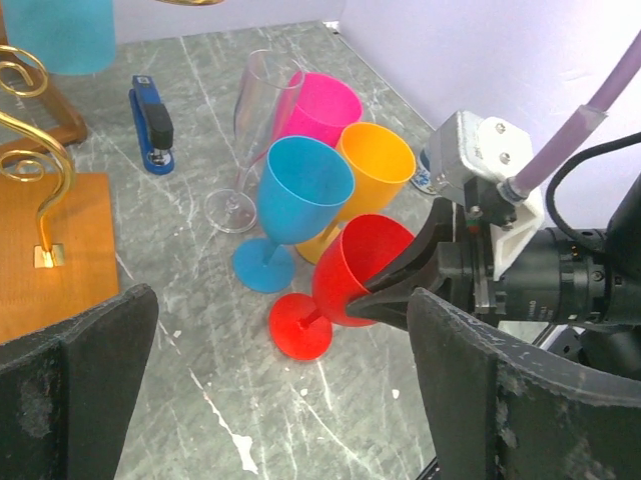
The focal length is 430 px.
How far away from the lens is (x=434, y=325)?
12.2 cm

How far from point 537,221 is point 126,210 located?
0.43m

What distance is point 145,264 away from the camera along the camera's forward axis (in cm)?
45.4

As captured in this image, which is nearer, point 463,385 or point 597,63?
point 463,385

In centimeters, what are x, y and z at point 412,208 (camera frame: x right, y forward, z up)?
(13.7, 66.0, 4.7)

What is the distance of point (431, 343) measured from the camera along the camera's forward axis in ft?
0.41

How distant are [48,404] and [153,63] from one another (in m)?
0.66

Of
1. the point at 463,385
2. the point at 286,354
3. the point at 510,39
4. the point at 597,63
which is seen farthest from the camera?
the point at 510,39

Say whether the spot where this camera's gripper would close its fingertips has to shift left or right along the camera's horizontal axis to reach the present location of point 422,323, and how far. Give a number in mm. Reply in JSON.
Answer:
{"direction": "right", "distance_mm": 45}

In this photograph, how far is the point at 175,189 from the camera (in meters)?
0.52

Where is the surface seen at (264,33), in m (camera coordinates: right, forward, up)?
(-0.103, 0.793, 0.381)

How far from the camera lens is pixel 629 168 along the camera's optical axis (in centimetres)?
65.7

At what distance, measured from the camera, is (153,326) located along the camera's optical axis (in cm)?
14.4

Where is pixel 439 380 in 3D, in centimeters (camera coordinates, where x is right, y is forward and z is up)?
(3.2, 11.7, -3.8)

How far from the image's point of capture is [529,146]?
21.4 cm

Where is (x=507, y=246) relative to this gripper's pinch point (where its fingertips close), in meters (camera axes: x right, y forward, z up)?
(0.107, 0.073, 0.015)

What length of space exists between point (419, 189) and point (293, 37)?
390 mm

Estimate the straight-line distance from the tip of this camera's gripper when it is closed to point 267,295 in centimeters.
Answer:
34.4

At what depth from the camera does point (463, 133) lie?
0.20 metres

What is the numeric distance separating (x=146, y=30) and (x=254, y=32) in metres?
0.20

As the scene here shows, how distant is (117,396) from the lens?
11.4 centimetres

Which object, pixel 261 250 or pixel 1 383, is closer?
pixel 1 383

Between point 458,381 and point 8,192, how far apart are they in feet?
1.58

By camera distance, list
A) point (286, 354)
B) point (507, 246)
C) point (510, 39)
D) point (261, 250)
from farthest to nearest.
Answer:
point (510, 39)
point (261, 250)
point (286, 354)
point (507, 246)

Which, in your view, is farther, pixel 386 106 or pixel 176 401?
pixel 386 106

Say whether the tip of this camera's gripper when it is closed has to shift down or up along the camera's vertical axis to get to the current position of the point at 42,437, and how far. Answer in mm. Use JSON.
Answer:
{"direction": "down", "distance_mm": 20}

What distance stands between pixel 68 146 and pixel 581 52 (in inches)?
28.22
